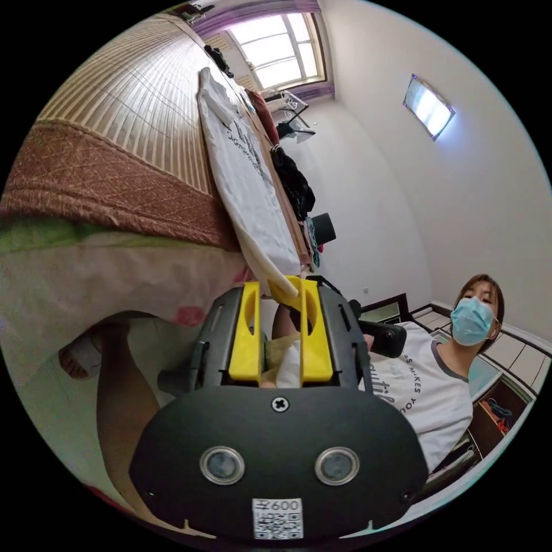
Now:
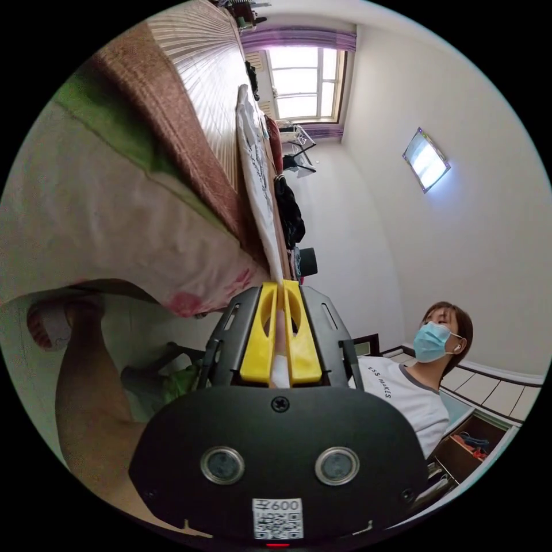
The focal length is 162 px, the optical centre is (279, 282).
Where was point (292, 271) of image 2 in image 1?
[308, 243]
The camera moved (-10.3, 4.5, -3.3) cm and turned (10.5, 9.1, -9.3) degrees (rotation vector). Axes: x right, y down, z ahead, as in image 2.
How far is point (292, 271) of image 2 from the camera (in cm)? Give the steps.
Match in image 1: (308, 243)
Lens distortion: small
With the camera's turn undone = (308, 243) rotated by (-10.5, -9.1, 9.3) degrees = (285, 277)
Parallax in x = 285 - 292 = -7 px, too small to triangulate
Estimated depth ~ 240.5 cm
